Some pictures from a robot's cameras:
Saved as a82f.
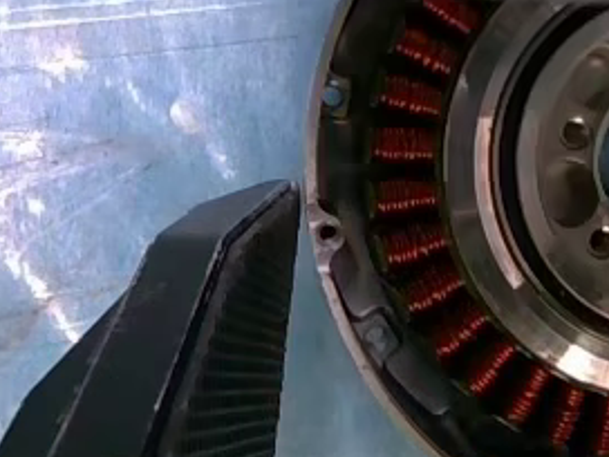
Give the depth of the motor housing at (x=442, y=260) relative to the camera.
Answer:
4.6 inches.
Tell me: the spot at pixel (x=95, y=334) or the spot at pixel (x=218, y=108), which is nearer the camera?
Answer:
The spot at pixel (x=95, y=334).
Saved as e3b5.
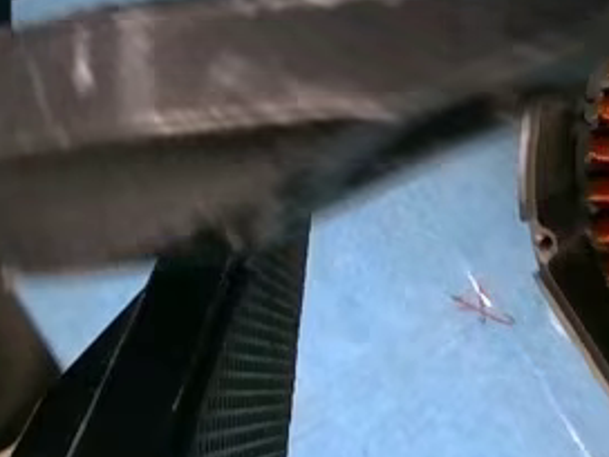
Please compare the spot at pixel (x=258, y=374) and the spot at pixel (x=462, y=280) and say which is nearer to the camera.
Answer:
The spot at pixel (x=258, y=374).
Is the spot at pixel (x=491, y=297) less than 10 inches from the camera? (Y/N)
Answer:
Y.
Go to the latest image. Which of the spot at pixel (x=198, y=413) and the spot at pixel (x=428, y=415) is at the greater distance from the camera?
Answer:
The spot at pixel (x=428, y=415).
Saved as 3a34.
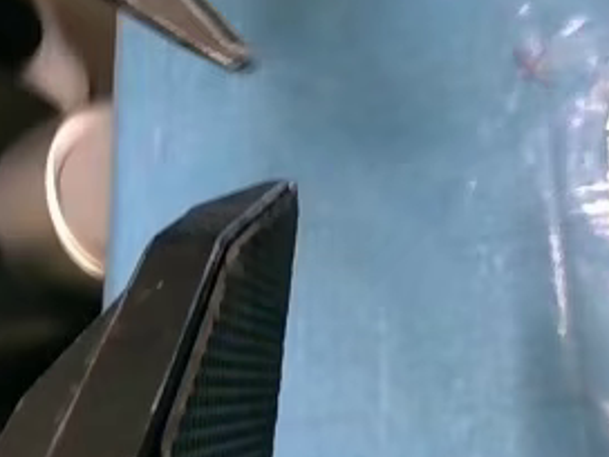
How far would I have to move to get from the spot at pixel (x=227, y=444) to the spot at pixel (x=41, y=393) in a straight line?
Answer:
0.6 inches.
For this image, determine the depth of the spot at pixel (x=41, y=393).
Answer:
2.8 inches.
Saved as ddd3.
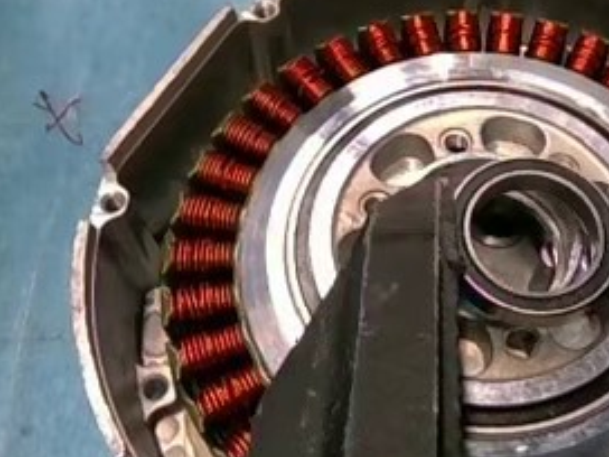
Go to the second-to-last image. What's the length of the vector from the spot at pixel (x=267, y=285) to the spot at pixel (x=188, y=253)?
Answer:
0.5 inches.
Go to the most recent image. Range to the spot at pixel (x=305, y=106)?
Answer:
4.7 inches.
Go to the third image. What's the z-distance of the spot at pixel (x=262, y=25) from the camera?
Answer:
9.5 inches.
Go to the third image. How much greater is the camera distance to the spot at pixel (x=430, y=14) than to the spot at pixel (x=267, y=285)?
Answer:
5.1 inches.
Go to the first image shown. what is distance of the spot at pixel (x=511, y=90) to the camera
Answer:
4.4 inches.
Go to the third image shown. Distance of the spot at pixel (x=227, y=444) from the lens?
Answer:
3.0 inches.
